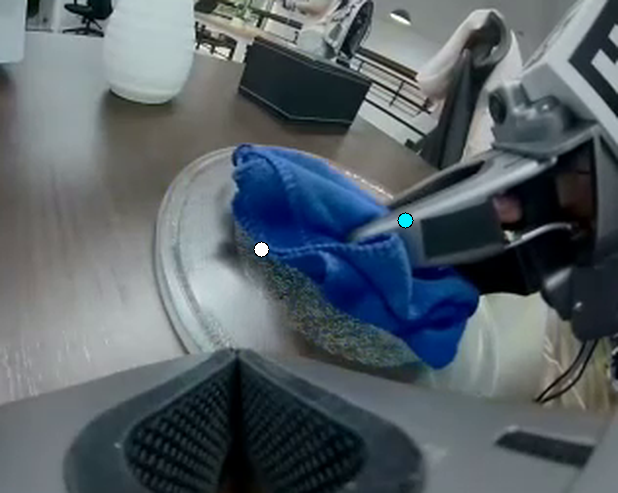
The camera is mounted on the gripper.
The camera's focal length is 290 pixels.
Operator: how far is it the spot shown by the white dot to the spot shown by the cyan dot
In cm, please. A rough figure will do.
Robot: 8 cm
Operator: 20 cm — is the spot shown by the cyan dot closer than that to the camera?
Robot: Yes
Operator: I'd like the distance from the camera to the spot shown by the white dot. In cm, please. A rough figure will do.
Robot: 16 cm
